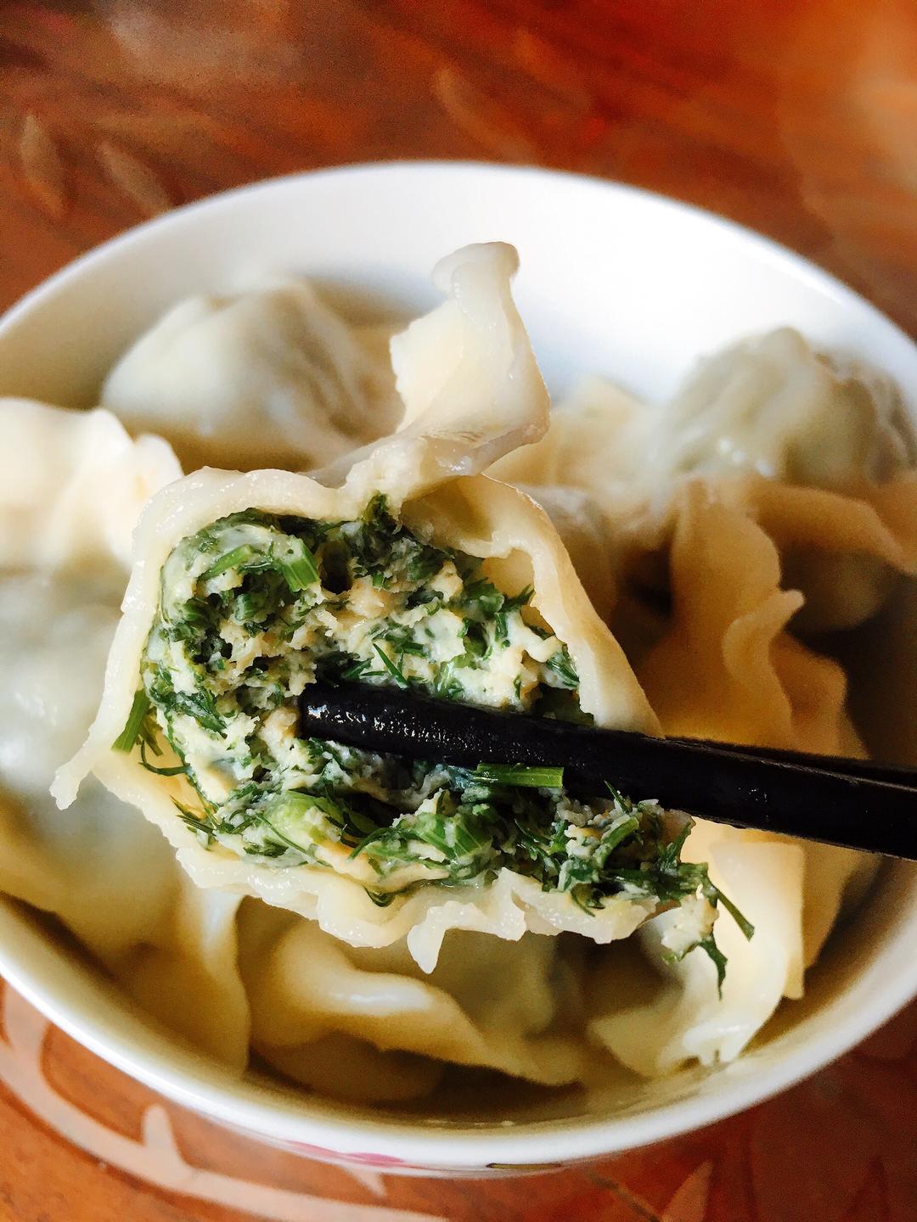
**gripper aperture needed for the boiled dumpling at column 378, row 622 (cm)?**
5.9 cm

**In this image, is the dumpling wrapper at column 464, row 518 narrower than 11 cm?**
yep

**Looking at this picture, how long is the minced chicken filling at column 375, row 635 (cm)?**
5.4 cm

